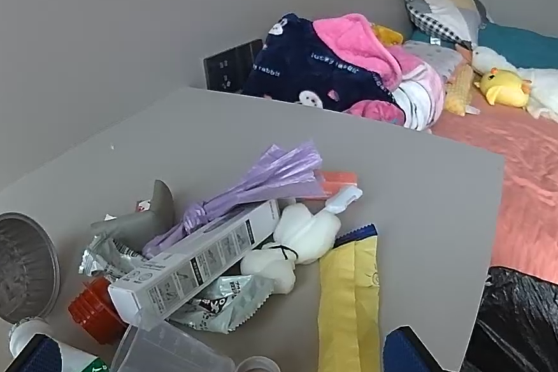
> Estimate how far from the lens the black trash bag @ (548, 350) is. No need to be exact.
approx. 32 cm
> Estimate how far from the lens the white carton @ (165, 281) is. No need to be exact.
approx. 22 cm
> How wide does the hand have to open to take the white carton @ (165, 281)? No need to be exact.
approx. 3 cm
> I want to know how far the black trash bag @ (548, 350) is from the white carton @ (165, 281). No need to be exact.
approx. 44 cm
